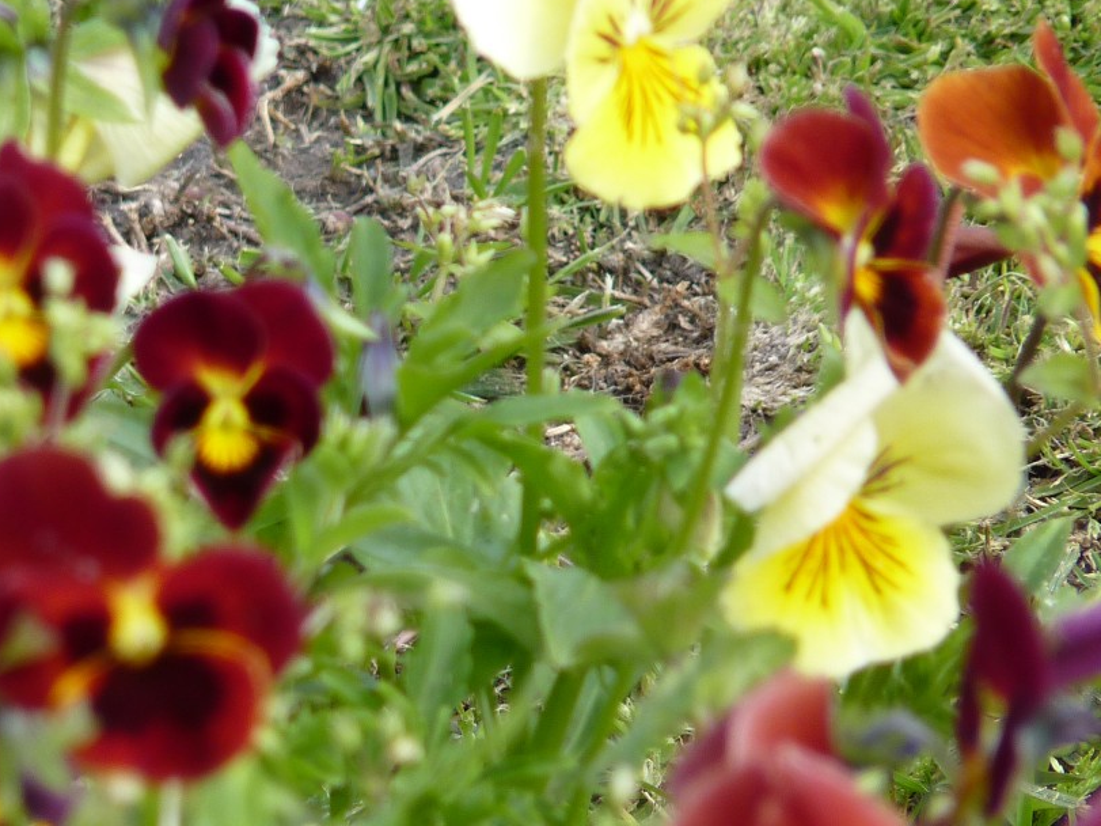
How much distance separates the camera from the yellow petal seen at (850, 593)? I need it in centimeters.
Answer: 44.9 centimeters
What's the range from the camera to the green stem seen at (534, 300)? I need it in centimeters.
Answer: 50.9 centimeters
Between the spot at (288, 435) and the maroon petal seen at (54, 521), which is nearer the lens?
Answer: the maroon petal seen at (54, 521)
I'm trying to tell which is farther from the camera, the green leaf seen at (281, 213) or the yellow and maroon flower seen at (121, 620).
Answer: the green leaf
